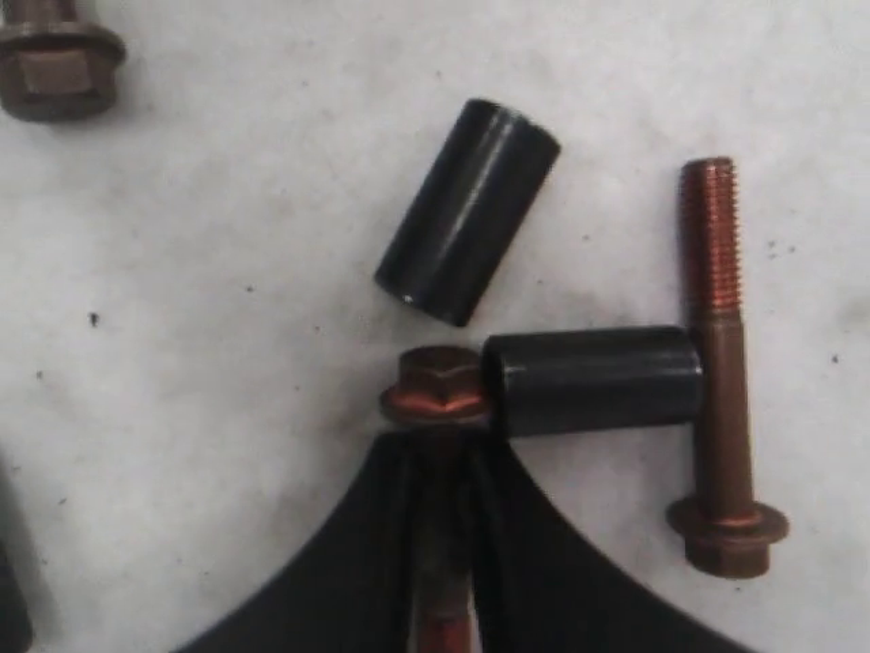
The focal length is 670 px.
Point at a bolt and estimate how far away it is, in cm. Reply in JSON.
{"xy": [729, 531], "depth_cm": 11.7}
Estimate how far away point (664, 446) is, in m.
0.13
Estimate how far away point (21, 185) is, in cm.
10.5
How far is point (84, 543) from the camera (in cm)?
11.4
